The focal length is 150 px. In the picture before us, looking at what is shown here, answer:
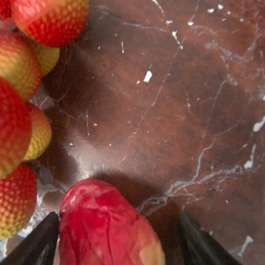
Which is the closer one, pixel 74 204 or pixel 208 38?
pixel 74 204

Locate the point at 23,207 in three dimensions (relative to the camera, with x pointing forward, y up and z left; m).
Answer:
(0.076, -0.038, 0.059)

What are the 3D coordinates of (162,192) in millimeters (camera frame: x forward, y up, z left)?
(104, -37, -19)

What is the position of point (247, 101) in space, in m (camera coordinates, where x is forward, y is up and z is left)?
(0.104, 0.018, -0.071)

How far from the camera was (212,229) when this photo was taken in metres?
0.100

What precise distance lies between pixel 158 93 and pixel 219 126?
4.4 cm

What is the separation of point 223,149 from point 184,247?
59 mm

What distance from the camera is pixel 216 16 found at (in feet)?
0.358

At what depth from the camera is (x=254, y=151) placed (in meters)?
0.101

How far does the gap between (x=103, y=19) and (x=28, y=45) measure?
0.216ft

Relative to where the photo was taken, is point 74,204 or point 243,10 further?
point 243,10

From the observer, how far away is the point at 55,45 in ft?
0.253

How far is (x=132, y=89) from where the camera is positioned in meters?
0.111

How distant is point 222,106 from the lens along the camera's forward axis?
105 millimetres

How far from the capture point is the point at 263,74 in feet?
0.341

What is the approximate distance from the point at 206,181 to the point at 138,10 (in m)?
0.123

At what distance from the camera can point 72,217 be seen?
8.1 centimetres

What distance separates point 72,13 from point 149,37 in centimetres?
6.1

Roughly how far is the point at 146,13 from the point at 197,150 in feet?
0.324

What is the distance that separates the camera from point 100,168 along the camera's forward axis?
10.8 centimetres

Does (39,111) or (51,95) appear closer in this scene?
(39,111)
